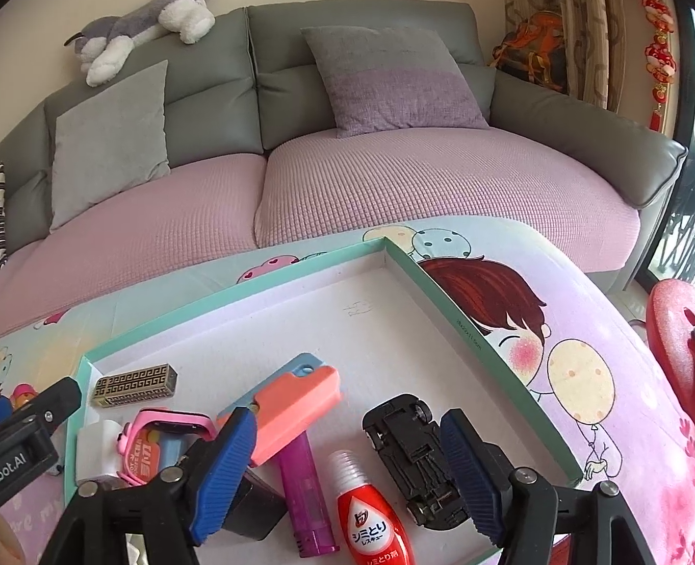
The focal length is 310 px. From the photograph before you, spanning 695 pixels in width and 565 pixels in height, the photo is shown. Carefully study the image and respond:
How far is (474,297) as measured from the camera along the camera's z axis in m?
0.23

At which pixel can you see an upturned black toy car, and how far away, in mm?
(415,457), 128 mm

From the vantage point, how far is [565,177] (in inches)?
19.13

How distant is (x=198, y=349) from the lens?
22.4 centimetres

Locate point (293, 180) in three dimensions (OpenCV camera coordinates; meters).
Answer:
(-0.086, -0.169, 0.493)

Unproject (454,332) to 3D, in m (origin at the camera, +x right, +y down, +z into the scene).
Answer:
(0.072, 0.032, 0.201)

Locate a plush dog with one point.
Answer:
[145, 23]

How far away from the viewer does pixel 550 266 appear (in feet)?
0.86

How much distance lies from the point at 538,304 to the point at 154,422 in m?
0.29

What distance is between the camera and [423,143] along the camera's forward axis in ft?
1.90

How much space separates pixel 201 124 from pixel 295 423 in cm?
85.0

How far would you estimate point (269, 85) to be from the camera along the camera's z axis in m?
0.75

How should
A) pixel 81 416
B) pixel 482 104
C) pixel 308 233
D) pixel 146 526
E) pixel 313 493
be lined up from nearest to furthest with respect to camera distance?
pixel 146 526
pixel 313 493
pixel 81 416
pixel 308 233
pixel 482 104

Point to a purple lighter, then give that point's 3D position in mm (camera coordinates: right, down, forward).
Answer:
(307, 493), at (-20, 105, 131)

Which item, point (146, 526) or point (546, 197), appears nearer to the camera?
point (146, 526)

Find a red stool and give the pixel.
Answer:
(682, 377)

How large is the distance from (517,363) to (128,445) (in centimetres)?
25.5

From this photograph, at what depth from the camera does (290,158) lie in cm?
61.9

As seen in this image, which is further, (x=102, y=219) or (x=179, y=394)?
(x=102, y=219)

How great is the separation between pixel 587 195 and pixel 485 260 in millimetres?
413

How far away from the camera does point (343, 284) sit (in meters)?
0.26

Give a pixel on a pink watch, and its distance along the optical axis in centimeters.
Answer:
(166, 427), 14.9 centimeters

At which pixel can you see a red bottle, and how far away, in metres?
(375, 534), 0.105 metres
